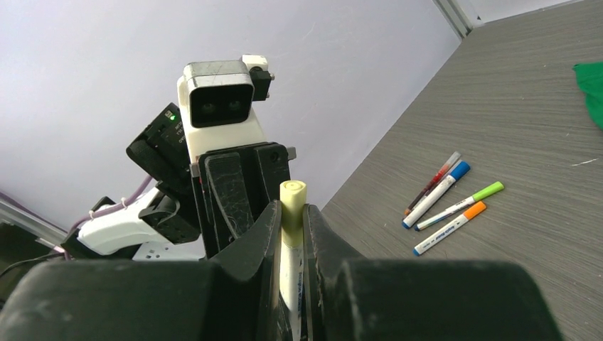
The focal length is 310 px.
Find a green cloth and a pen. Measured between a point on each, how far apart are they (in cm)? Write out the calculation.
Green cloth: pixel (583, 71), depth ≈ 41.3 cm
Pen: pixel (495, 187), depth ≈ 42.0 cm
Offset in the image plane ≈ 19.6 cm
Depth offset = 42.0 - 41.3 = 0.7 cm
Total distance = √(offset in the image plane² + depth offset²) = √(19.6² + 0.7²) = 19.6 cm
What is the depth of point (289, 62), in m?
0.719
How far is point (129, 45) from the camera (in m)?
0.619
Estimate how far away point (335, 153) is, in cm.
80.8
